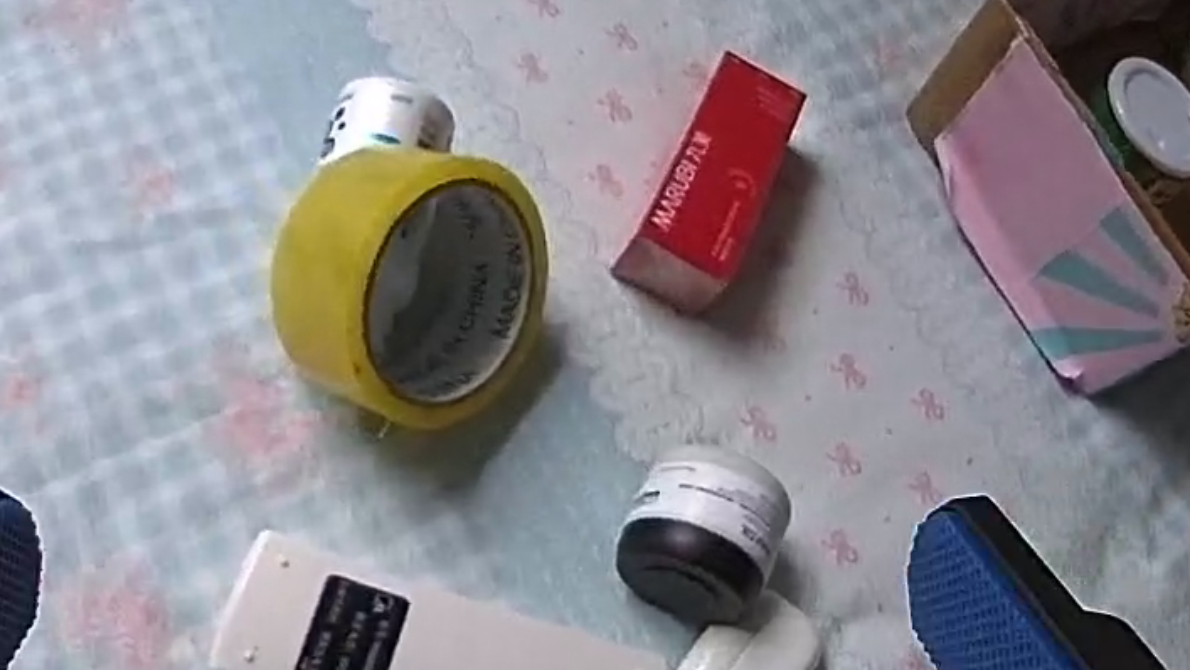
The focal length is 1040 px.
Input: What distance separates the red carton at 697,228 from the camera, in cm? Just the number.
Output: 39.8
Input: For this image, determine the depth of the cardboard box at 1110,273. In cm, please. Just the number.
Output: 38.3
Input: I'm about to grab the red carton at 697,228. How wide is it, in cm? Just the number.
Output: 4.2
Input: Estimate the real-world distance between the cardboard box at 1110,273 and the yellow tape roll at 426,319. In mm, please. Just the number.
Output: 290
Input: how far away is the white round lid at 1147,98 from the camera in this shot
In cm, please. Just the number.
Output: 43.8
